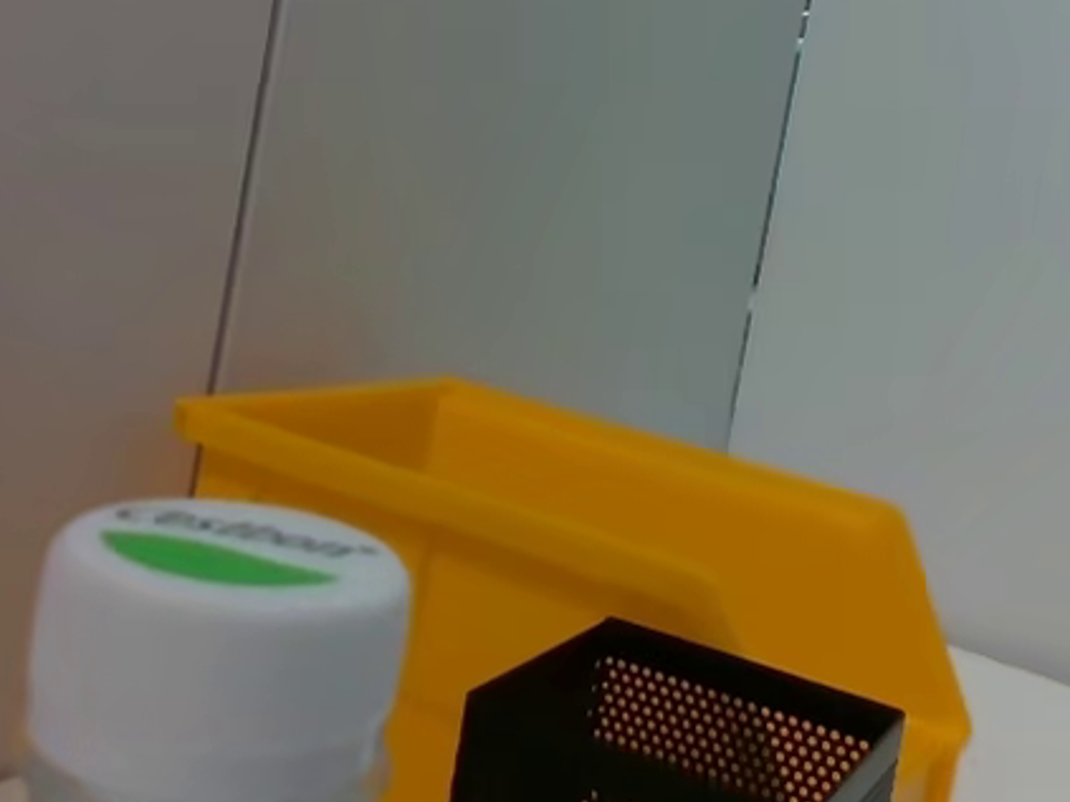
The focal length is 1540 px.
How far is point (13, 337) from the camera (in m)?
0.443
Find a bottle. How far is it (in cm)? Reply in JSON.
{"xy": [216, 648], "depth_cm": 12.2}
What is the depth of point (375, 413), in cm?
54.0
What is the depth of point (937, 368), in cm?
81.2
